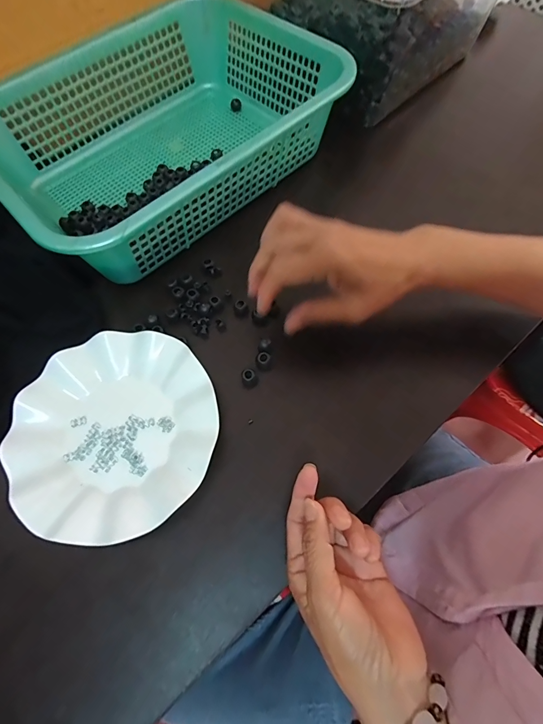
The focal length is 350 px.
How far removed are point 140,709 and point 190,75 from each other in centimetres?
71.3

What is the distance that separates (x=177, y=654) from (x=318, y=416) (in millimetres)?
216

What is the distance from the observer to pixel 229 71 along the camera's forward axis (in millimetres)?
505

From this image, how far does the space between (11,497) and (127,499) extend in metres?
0.094

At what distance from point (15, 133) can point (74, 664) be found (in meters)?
0.554

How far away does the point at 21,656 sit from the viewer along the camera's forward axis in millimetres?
270

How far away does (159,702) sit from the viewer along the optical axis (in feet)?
0.816

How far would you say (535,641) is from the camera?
0.666 ft

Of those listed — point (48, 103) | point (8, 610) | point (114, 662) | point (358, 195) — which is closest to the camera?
point (114, 662)

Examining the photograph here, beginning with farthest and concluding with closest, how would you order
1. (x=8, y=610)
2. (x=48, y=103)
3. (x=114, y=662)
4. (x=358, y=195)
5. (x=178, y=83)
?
(x=358, y=195)
(x=178, y=83)
(x=48, y=103)
(x=8, y=610)
(x=114, y=662)

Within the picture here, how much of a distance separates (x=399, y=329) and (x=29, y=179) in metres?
0.496

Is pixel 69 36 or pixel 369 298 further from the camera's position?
pixel 69 36

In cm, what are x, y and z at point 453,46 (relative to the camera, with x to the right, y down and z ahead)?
(24.8, -43.2, 49.4)

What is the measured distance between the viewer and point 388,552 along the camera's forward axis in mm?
364

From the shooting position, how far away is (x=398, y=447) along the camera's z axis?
12.94 inches

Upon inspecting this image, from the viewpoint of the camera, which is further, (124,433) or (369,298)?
(124,433)

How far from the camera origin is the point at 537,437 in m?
0.652

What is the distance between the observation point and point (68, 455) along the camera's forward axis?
312 mm

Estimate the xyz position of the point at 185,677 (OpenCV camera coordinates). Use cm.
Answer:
(-6.3, 23.0, 25.5)

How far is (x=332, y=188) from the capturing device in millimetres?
618

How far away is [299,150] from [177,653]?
50.9cm

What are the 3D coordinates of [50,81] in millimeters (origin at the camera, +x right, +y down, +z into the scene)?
(-265, -335, 410)

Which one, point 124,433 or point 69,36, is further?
point 69,36
